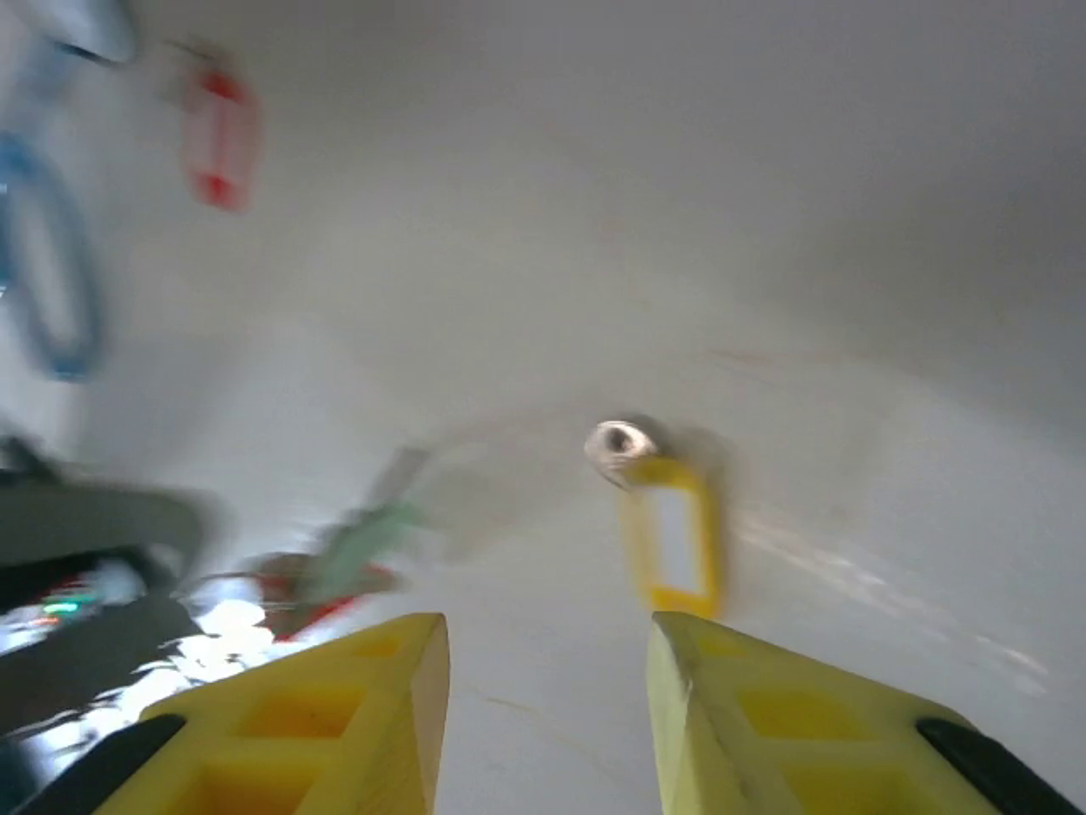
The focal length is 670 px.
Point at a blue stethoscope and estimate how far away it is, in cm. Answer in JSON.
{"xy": [46, 72], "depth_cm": 32.2}
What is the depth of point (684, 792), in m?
0.07
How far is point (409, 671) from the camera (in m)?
0.07
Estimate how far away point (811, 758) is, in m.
0.06
